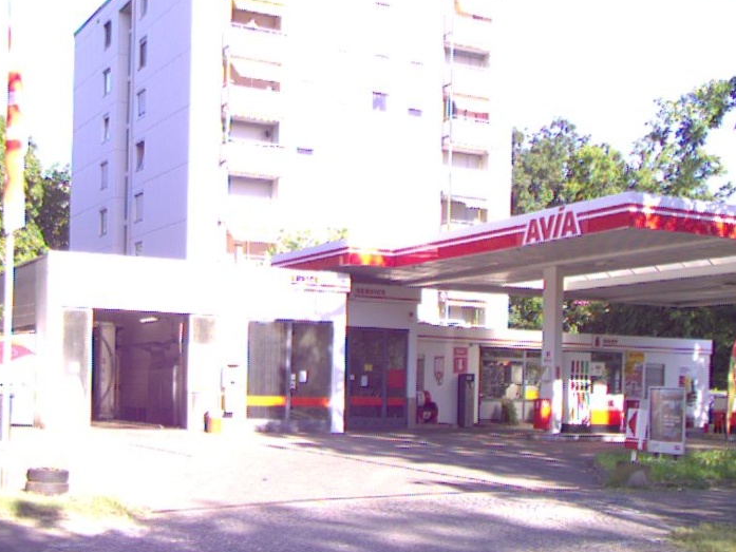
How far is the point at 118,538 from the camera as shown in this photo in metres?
10.0

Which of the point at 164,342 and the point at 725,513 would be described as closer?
the point at 725,513

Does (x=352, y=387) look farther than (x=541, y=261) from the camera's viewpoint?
Yes

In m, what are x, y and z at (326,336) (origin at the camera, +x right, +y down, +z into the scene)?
(-1.20, 1.66, 29.77)

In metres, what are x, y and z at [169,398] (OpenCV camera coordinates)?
(-5.81, 3.41, 29.88)

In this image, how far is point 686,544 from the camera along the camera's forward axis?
11525 millimetres

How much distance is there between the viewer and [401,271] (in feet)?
113

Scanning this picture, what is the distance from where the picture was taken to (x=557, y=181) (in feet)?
271

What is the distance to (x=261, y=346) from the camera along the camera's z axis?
38413 mm

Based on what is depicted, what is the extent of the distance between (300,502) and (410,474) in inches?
165

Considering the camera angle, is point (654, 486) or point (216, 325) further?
point (216, 325)

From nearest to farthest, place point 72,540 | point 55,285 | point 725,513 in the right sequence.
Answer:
point 72,540 → point 725,513 → point 55,285

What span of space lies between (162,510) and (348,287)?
67.6 ft

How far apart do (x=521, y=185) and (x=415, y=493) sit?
70.0m

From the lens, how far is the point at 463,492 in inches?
583

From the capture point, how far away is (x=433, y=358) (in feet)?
117

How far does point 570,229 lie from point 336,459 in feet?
27.2

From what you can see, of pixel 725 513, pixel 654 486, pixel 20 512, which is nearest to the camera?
pixel 20 512

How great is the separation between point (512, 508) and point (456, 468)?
5112 millimetres

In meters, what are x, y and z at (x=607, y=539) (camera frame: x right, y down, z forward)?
(2.52, 2.74, 11.49)

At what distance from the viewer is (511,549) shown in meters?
10.6

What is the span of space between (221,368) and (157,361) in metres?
3.72

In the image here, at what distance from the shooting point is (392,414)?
110 feet
